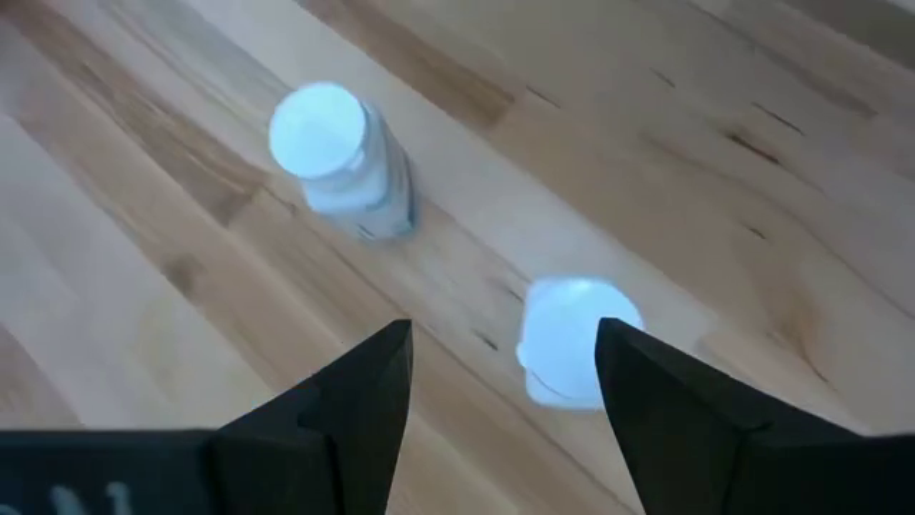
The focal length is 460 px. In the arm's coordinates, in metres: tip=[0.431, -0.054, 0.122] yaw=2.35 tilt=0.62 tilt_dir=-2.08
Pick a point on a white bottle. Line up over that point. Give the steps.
White bottle: at (579, 344)
Spot straight below the gripper: (524, 350)
Offset right in the image ~ 0.018 m
Offset up in the image ~ 0.001 m
Image right, in the arm's axes = (cos(yaw), sin(yaw)) = (cos(2.35), sin(2.35)) = (-0.703, 0.711)
Image up, in the arm's axes = (-sin(yaw), cos(yaw)) = (-0.711, -0.703)
Move = offset right * image right + offset up * image up = 0.018 * (-0.703, 0.711) + 0.001 * (-0.711, -0.703) = (-0.013, 0.012) m
Goal = tip + move = (0.431, -0.054) + (-0.013, 0.012) = (0.418, -0.042) m
Distance to move = sqrt((-0.013)**2 + 0.012**2) = 0.018 m
Lined up already (within 0.02 m)? 0.018 < 0.02, so yes
